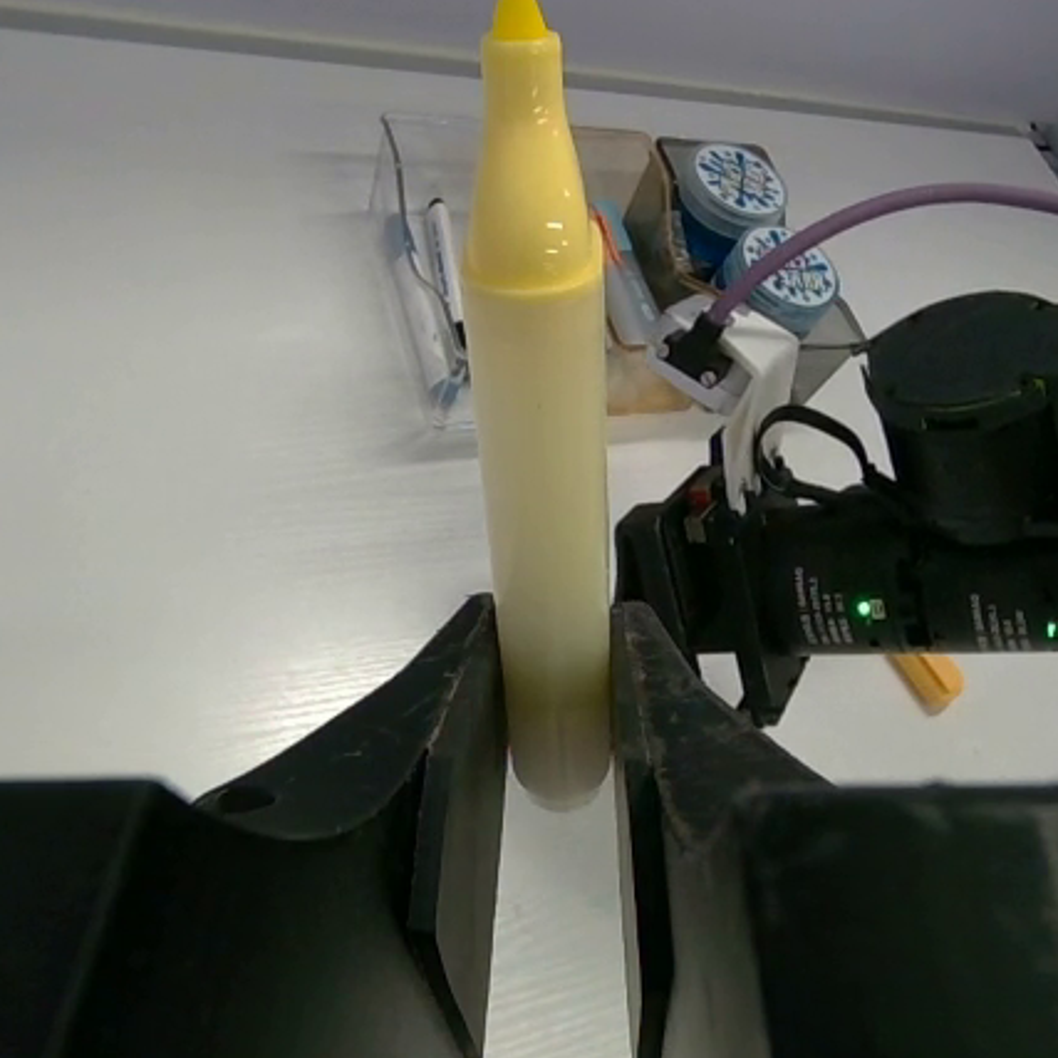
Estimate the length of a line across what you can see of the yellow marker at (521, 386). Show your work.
True size ~ 1.3 cm
Edges: (473, 389), (602, 383)
Apparent size = sqrt((602 - 473)**2 + (389 - 383)**2) = 129 px
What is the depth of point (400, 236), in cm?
52.6
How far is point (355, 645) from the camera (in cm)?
41.3
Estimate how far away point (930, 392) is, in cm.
27.0
